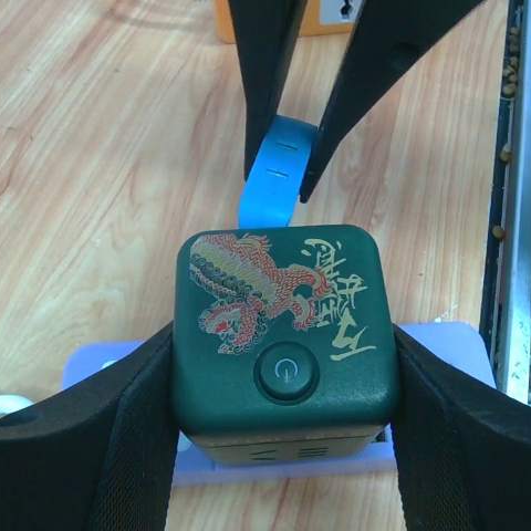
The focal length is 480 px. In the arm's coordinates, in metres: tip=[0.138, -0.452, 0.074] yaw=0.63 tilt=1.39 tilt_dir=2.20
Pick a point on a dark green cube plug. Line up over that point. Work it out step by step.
Dark green cube plug: pixel (285, 392)
Going straight down, the gripper lands at: (290, 329)
Error right in the image ~ -0.001 m
Error up in the image ~ -0.028 m
Image right, in the arm's axes = (cos(yaw), sin(yaw)) = (cos(0.63), sin(0.63)) = (0.808, 0.589)
Image up, in the arm's axes = (-sin(yaw), cos(yaw)) = (-0.589, 0.808)
Move = error right * image right + error up * image up = -0.001 * (0.808, 0.589) + (-0.028) * (-0.589, 0.808) = (0.016, -0.023) m
Goal = tip + move = (0.138, -0.452) + (0.016, -0.023) = (0.154, -0.475) m
Distance to move = sqrt(0.016**2 + (-0.023)**2) = 0.028 m
Lined up before moving (within 0.02 m)? 0.028 >= 0.02, so no
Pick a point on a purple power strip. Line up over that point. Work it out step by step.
Purple power strip: pixel (451, 340)
Going straight down, the gripper lands at: (290, 329)
Error right in the image ~ 0.061 m
Error up in the image ~ 0.010 m, after correcting for the viewing angle (in raw pixels, the point is below the landing spot)
Image right, in the arm's axes = (cos(yaw), sin(yaw)) = (cos(0.63), sin(0.63)) = (0.808, 0.589)
Image up, in the arm's axes = (-sin(yaw), cos(yaw)) = (-0.589, 0.808)
Move = error right * image right + error up * image up = 0.061 * (0.808, 0.589) + 0.010 * (-0.589, 0.808) = (0.043, 0.044) m
Goal = tip + move = (0.138, -0.452) + (0.043, 0.044) = (0.181, -0.408) m
Distance to move = sqrt(0.043**2 + 0.044**2) = 0.062 m
Lined up before moving (within 0.02 m)? 0.062 >= 0.02, so no
